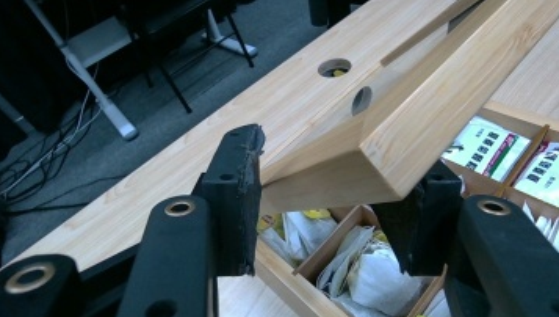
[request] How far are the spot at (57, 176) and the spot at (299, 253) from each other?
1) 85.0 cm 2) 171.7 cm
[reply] 2)
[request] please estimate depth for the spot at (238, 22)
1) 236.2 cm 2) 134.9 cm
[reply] 1)
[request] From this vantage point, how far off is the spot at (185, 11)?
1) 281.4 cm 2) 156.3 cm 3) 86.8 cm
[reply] 2)
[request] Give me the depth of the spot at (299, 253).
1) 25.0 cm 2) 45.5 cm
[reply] 1)
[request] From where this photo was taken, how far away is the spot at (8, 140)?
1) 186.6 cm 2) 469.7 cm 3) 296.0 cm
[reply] 1)
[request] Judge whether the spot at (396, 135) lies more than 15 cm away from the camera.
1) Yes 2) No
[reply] 2)
